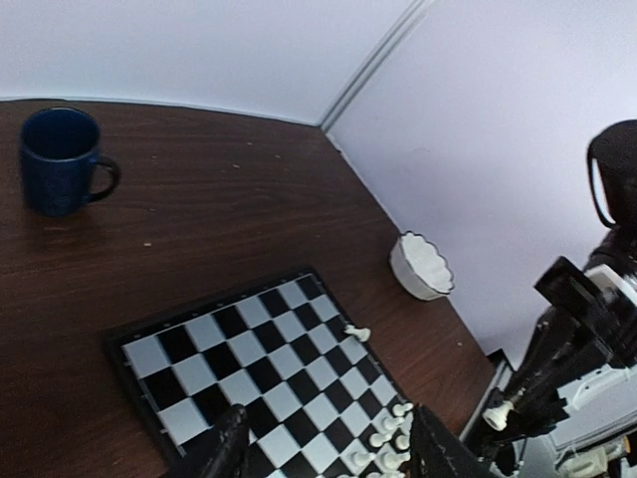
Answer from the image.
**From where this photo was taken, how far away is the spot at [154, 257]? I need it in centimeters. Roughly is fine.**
33 centimeters.

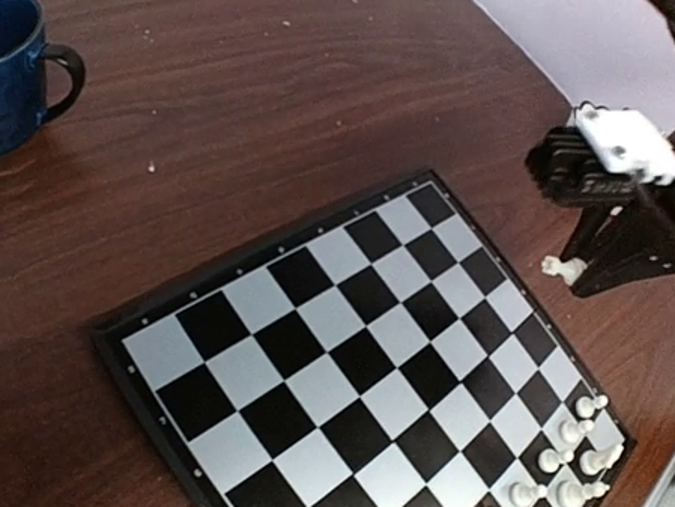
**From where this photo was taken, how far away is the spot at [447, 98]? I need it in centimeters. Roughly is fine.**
48 centimeters.

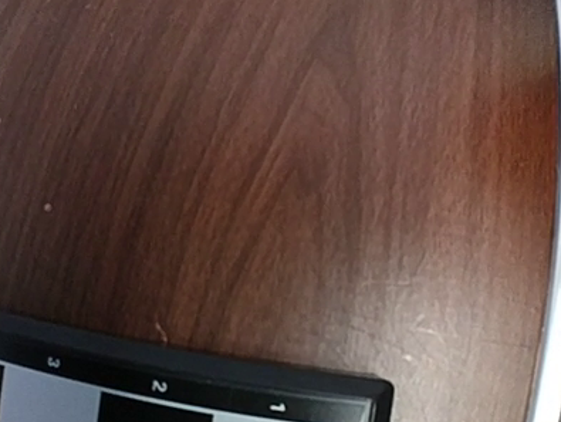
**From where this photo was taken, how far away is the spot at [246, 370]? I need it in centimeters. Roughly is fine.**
12 centimeters.

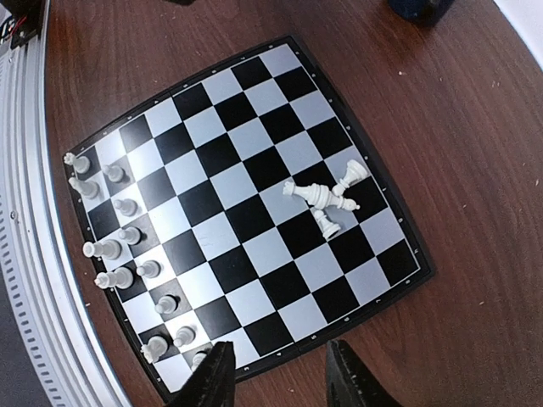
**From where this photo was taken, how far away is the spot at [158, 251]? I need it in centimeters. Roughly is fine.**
24 centimeters.

